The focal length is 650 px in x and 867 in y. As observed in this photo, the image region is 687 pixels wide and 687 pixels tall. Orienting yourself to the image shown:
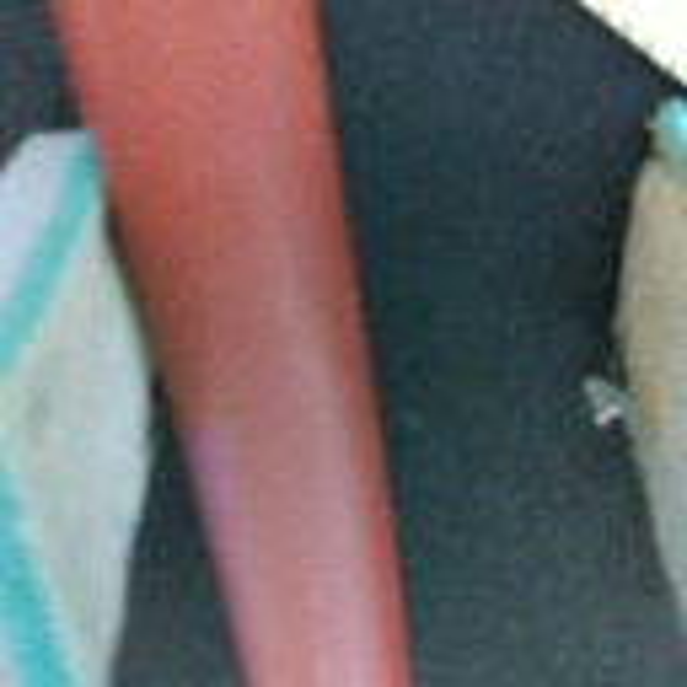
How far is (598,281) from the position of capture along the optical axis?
0.309 ft

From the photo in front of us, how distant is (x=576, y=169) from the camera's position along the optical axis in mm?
89

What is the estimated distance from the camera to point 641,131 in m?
0.088

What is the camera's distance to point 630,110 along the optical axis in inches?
3.43

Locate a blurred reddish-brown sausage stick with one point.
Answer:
(244, 351)

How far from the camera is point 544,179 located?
0.090 meters

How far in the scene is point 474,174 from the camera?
89mm

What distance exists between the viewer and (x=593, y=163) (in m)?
0.089

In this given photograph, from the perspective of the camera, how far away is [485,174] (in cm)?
8.9
